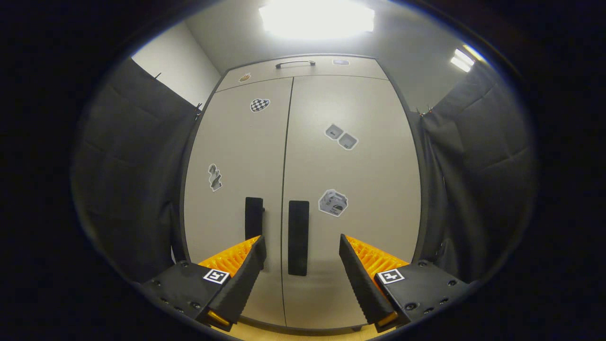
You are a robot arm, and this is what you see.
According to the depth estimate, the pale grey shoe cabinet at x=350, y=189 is 24.6 centimetres from the camera.
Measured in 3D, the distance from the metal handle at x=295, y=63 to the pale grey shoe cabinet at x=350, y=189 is 43.8 centimetres.
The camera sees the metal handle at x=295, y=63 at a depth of 34.8 centimetres.
